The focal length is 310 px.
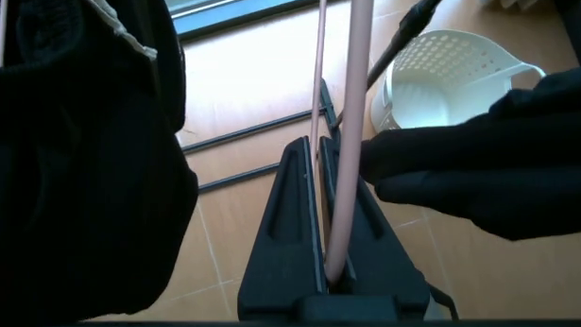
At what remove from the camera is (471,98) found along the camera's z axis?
1.203 m

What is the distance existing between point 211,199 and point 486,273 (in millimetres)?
1131

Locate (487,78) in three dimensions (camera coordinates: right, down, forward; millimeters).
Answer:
(718, -310, 1113)

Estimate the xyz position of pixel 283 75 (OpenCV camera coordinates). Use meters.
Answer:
(-0.031, -0.384, 1.328)

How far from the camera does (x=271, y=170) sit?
1.241m

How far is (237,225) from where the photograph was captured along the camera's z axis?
1.238m

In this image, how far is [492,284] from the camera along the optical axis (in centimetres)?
118.5

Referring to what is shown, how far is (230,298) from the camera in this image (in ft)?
3.824

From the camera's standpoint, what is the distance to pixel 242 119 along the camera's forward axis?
51.14 inches

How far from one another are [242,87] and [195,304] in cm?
89.4

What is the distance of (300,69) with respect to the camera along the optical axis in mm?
1333

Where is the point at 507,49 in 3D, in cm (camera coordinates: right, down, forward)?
(98.1, -51.5, 137.0)

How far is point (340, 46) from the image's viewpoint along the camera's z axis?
1.311 meters

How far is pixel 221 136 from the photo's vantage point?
1.264 metres

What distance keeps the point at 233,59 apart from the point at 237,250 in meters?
0.808

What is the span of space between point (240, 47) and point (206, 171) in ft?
1.831

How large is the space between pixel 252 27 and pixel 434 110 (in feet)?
2.815

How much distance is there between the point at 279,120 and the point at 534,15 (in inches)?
50.47
